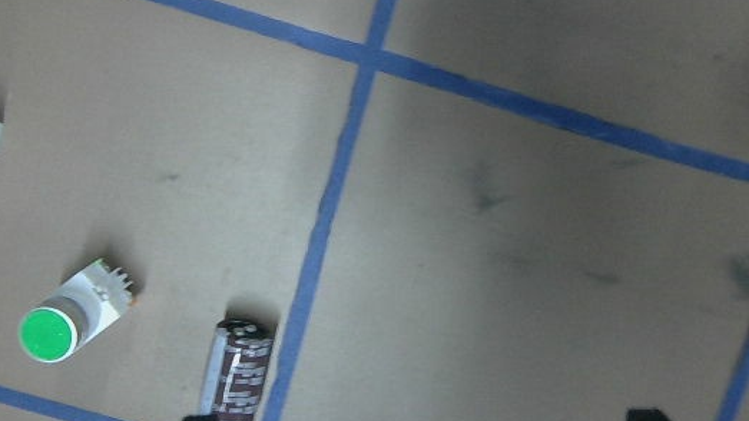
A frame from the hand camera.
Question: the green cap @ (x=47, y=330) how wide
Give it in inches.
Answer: About 1.1 in, judging by the image.

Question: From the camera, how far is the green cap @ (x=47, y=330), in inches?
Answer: Around 12.8 in.

